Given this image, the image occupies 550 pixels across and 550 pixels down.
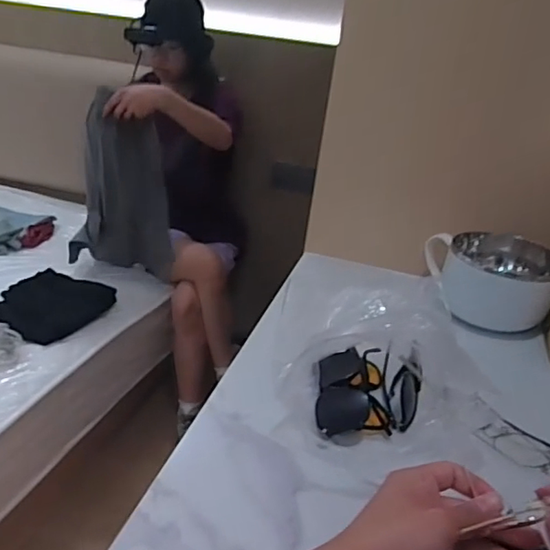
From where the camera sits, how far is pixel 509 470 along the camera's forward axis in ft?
1.733

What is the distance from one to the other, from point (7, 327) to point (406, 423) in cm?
104.4

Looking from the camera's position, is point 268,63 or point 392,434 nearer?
point 392,434

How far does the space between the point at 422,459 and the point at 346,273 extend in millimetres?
378

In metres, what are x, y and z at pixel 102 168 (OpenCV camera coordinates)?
(-0.462, -0.271, 1.503)

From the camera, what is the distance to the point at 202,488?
455 mm

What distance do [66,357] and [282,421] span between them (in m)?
0.980

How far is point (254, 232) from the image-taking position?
83.08 inches

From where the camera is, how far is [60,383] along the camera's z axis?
4.298 ft

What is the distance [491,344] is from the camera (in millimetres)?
796

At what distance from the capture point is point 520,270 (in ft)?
2.714

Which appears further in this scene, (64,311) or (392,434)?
(64,311)

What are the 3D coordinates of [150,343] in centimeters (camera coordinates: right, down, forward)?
(-38.7, 21.7, 167.1)

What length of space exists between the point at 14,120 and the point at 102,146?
120.1cm

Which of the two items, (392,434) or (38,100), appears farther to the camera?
(38,100)

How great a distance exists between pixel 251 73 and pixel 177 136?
11.99 inches

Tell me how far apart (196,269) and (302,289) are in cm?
96.7

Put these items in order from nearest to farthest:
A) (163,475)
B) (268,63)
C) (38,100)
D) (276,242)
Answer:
(163,475) → (268,63) → (276,242) → (38,100)

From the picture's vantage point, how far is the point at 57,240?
1936mm

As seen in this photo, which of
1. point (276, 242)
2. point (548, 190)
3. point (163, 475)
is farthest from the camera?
point (276, 242)

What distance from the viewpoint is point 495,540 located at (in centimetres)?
37.9

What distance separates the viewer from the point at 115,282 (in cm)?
170.9

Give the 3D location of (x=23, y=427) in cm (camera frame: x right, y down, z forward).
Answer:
(-58.4, 35.2, 120.0)
